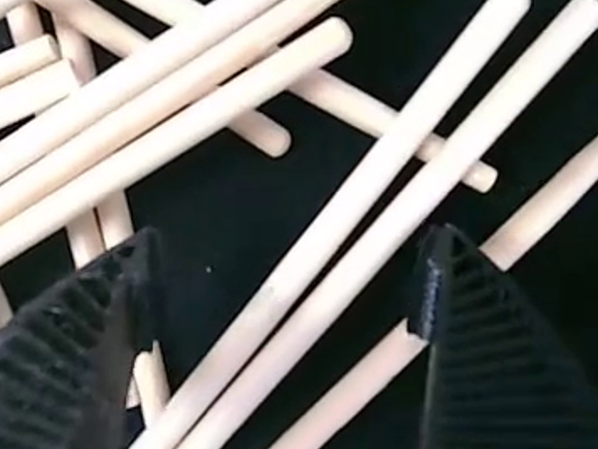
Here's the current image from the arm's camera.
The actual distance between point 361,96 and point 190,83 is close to 3 centimeters.
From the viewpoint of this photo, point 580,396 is 10 centimeters away.
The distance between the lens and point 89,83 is 12 centimeters.
